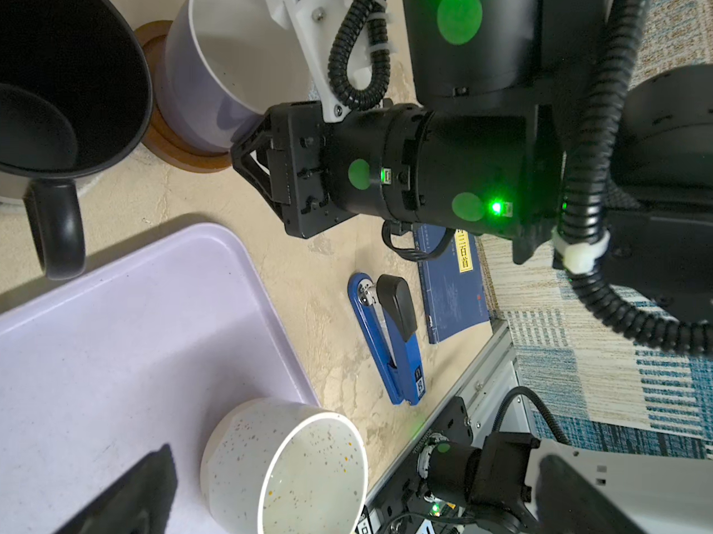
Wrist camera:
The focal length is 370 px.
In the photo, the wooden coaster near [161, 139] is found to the left of the gripper.
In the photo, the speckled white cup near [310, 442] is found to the left of the gripper.
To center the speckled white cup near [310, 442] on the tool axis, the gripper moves 3.6 centimetres left and 15.0 centimetres down.
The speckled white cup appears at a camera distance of 28.1 centimetres.
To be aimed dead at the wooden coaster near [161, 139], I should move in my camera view up.
